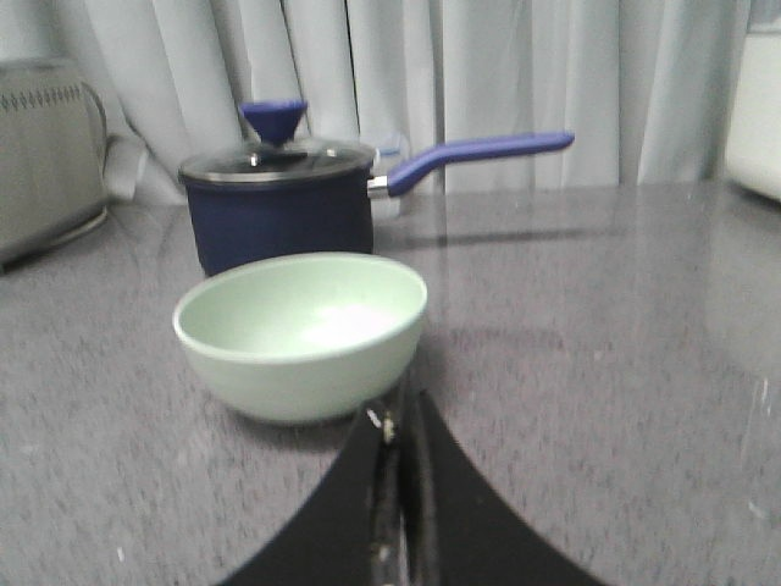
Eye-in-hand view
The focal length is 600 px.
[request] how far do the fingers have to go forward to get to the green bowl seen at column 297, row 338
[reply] Looks like 9.7 inches.
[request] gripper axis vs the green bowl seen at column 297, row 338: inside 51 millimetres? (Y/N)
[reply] N
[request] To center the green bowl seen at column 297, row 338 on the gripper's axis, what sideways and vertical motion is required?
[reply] Go 2.4 inches left and 3.9 inches down.
